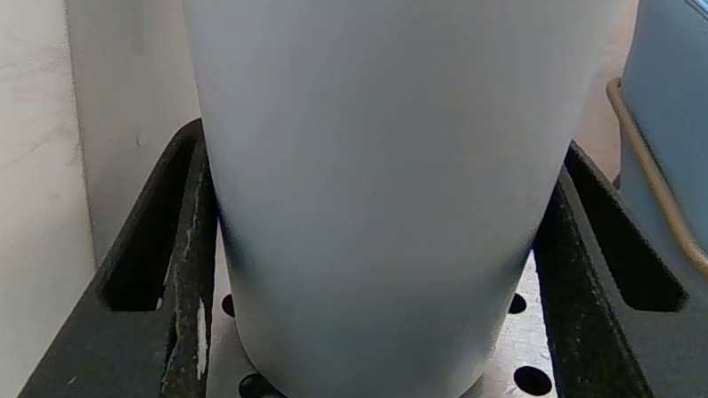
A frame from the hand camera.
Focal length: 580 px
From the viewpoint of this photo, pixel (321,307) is 7.4 centimetres away.
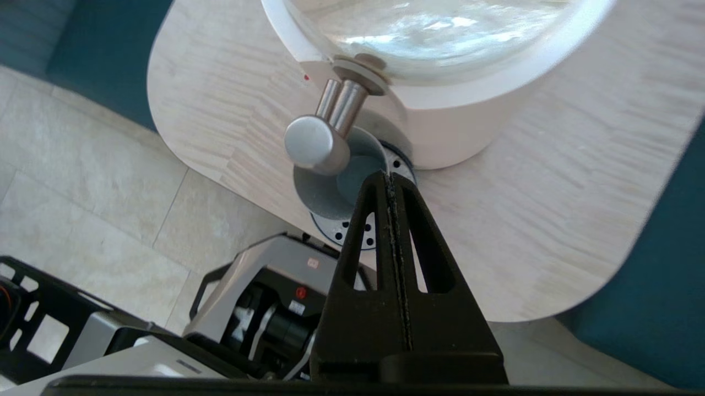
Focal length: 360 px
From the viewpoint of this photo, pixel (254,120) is 48.8 centimetres away.
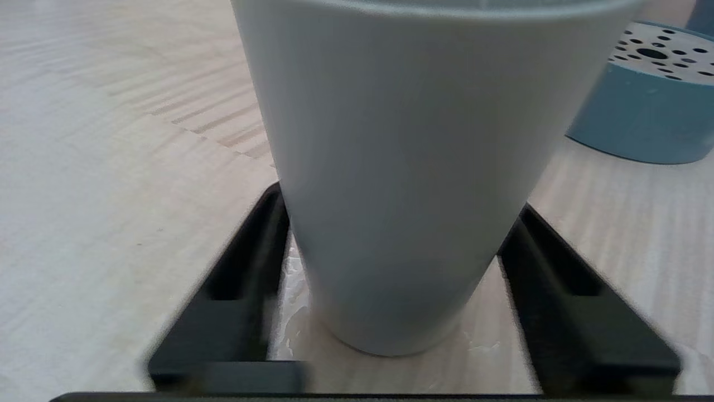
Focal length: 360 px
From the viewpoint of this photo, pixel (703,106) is 20.3 centimetres away.
